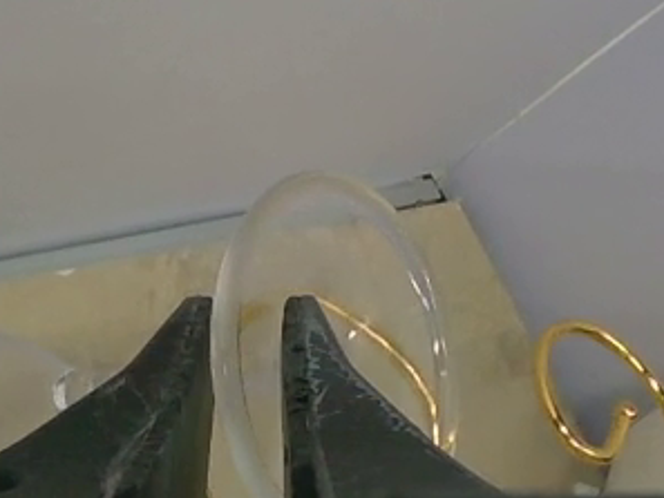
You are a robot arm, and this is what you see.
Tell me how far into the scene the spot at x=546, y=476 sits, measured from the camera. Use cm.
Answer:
71.6 centimetres
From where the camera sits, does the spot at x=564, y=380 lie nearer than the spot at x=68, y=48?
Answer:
no
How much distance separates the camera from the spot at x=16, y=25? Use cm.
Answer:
33.7 centimetres
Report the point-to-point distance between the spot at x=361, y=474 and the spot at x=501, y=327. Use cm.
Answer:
71.6 centimetres
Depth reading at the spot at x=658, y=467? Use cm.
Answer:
59.5 centimetres
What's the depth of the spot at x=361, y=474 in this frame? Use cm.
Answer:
7.8 centimetres
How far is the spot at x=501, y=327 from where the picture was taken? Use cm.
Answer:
77.7 centimetres
